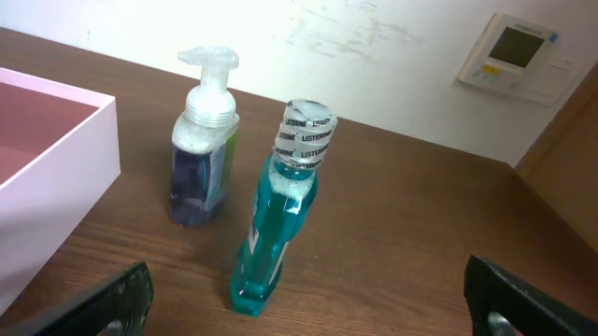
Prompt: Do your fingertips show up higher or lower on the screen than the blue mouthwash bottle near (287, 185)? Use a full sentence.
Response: In the image, the fingertips appear lower than the blue mouthwash bottle near (287, 185).

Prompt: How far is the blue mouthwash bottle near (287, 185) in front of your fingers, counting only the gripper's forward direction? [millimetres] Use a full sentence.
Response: The gripper's remaining advance to be level with the blue mouthwash bottle near (287, 185) is 92 millimetres.

